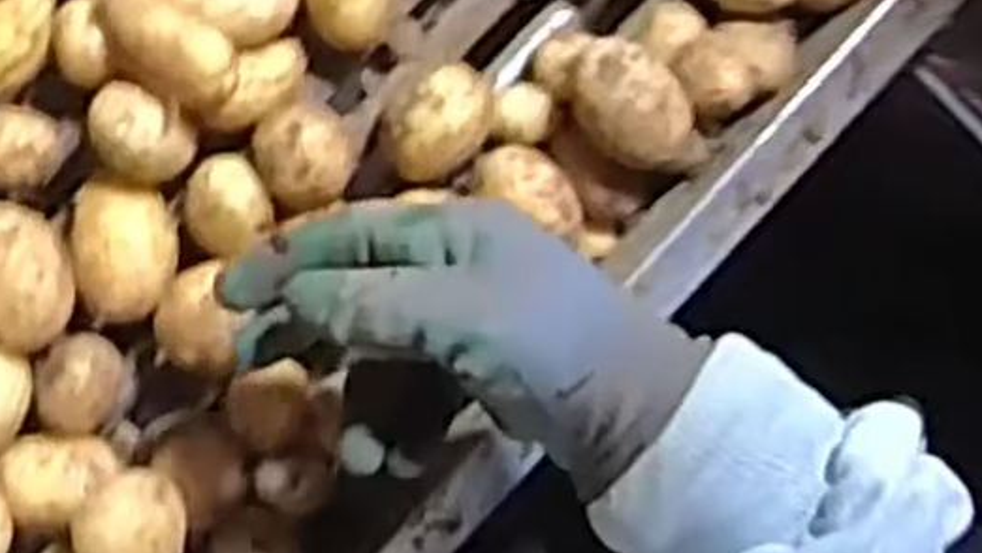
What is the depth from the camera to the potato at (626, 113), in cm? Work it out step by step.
Edge pixels: (634, 42), (634, 170)
Physical size across the line of sight ≈ 5.3 cm
Size in the image = 170 - 42 = 128 px
Focal length ≈ 1430 px
Distance from the camera = focal length * physical size / size in the image = 1430 * 5.3 / 128 = 59.2 cm
